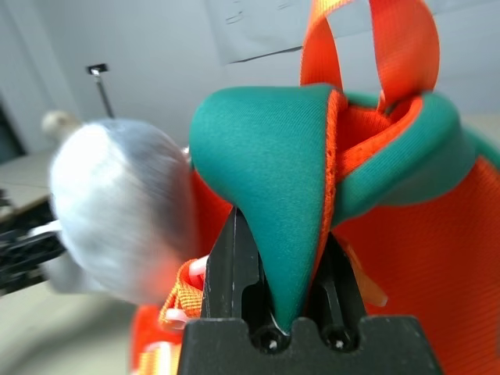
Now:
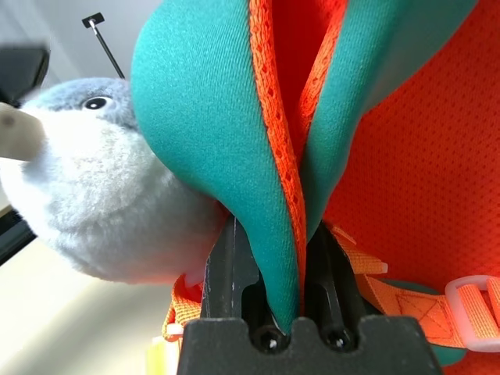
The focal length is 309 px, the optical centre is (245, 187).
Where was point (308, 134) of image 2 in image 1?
moved
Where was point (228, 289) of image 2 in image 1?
on the gripper
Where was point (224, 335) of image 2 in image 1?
on the gripper
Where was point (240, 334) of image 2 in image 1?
on the gripper
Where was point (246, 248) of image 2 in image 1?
on the gripper
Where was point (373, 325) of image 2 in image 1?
on the gripper
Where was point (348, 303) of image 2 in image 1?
on the gripper
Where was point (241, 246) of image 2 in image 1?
on the gripper
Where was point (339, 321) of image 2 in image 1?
on the gripper
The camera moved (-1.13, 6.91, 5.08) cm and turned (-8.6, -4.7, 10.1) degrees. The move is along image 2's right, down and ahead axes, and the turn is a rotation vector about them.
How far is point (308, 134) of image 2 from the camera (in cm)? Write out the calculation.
In image 1: it moved, so can't triangulate
Depth by eye ≈ 7.1 cm
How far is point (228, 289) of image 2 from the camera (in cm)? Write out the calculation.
In image 1: it moves with the camera, so can't triangulate
Depth by eye ≈ 7.6 cm
